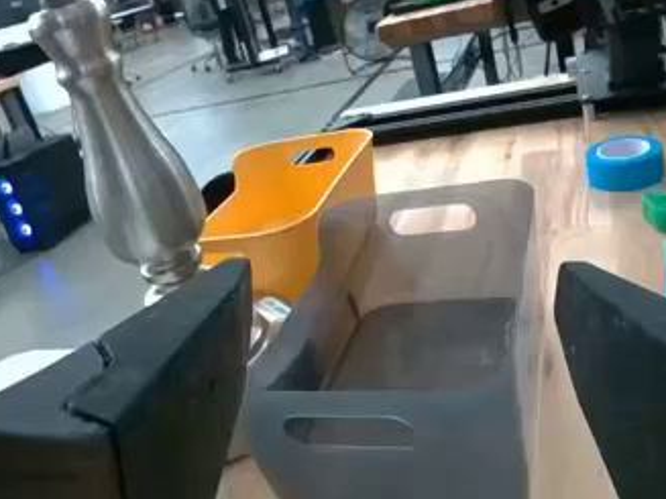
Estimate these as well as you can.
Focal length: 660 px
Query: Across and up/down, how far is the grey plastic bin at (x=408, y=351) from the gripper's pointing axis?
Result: 0.9 inches to the right / 7.1 inches down
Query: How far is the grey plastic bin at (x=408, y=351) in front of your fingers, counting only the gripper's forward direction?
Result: Around 10.1 inches
